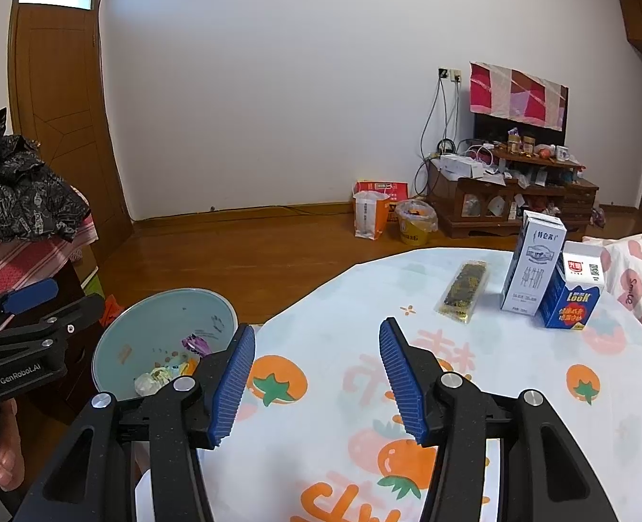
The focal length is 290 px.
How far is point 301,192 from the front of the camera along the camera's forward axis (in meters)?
2.089

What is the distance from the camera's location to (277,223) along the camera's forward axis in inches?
80.62

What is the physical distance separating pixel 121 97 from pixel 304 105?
1.428m

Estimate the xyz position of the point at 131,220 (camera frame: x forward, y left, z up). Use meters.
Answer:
(2.138, 1.629, 0.344)

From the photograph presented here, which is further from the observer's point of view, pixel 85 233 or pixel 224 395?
pixel 85 233

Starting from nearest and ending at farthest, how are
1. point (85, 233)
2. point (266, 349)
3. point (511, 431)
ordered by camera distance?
point (511, 431) → point (266, 349) → point (85, 233)

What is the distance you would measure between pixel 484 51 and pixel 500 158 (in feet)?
2.825

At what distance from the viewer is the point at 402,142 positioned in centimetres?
187.5

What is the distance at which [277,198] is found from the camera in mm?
2110

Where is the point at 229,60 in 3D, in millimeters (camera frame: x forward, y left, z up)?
(1547, 603, 1330)

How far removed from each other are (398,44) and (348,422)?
2.080m

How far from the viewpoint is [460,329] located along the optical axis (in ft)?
1.045

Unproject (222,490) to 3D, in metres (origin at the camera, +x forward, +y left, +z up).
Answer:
(0.167, 0.075, -0.180)

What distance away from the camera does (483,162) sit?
1.593m

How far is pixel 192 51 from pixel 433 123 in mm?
1760

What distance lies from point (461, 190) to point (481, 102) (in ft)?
2.215

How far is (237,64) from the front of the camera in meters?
1.568

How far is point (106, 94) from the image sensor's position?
5.102 ft

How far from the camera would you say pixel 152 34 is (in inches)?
53.43

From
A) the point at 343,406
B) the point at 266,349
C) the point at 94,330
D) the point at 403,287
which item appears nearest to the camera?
the point at 343,406

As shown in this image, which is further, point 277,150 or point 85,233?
point 277,150

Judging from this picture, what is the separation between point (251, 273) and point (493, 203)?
1.558 m
